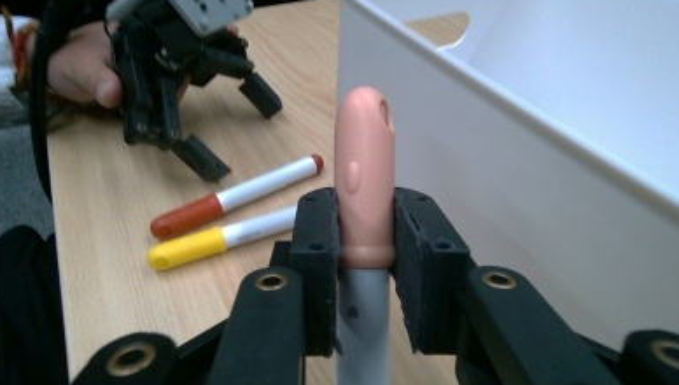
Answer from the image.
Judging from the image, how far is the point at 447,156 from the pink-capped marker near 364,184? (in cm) 7 centimeters.
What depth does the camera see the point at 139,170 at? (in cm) 30 centimeters.
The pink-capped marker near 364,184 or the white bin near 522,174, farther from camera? The white bin.
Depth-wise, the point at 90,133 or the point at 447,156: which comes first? The point at 447,156.
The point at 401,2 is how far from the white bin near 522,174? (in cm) 16 centimeters.
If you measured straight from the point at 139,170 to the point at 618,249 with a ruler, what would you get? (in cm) 31 centimeters.
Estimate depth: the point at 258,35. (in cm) 48 centimeters.
